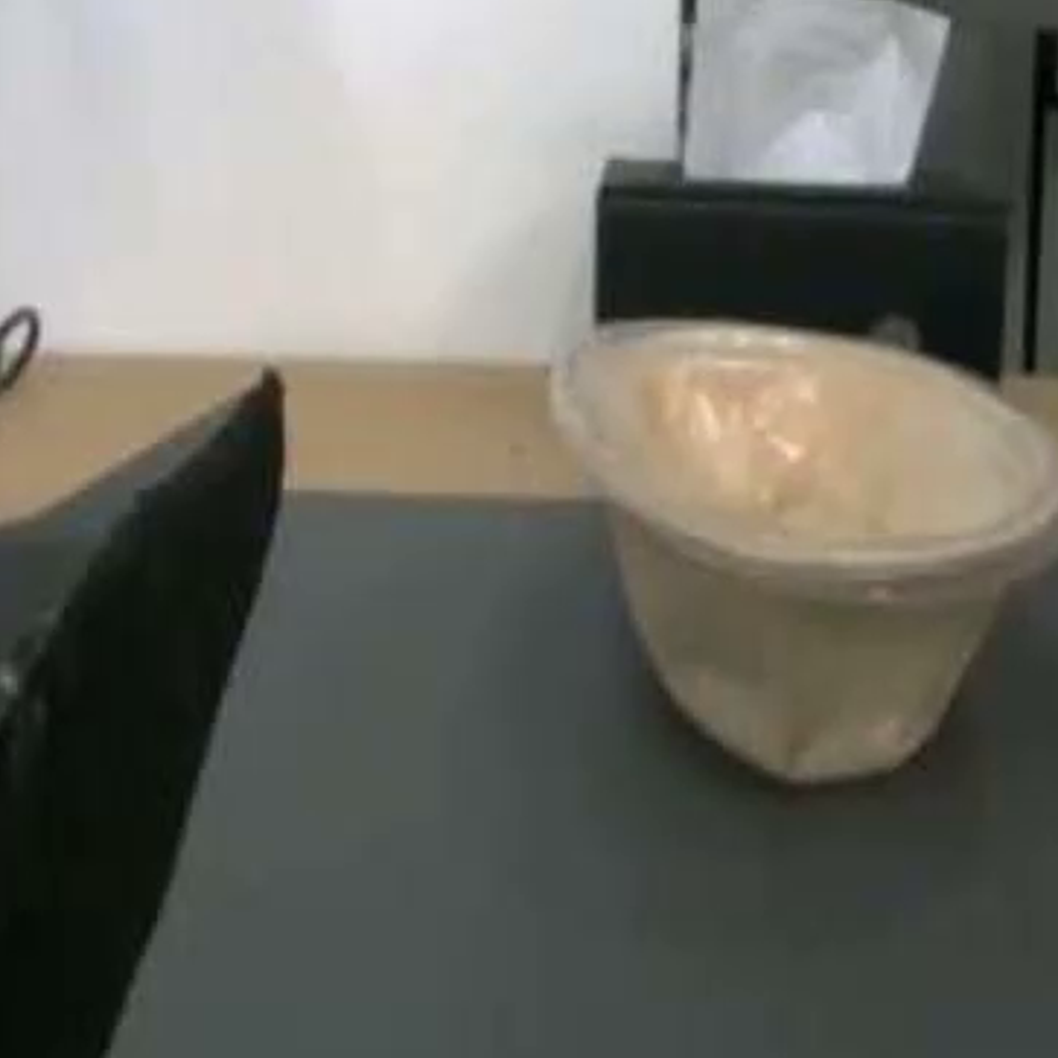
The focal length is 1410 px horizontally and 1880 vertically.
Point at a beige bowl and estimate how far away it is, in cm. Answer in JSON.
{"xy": [820, 572], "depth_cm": 33.5}
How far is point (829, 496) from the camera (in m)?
0.48
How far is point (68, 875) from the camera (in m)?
0.09
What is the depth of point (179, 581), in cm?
10.9
